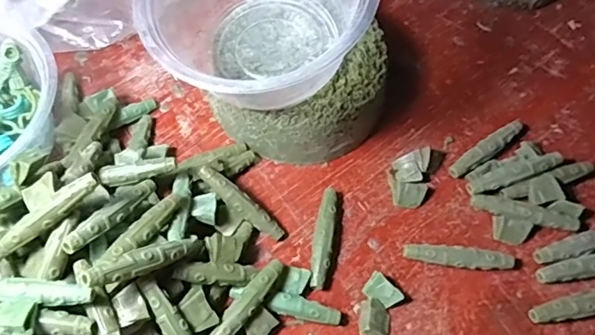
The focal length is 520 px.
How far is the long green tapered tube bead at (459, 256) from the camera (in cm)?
27.9
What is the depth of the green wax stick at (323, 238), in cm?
28.4
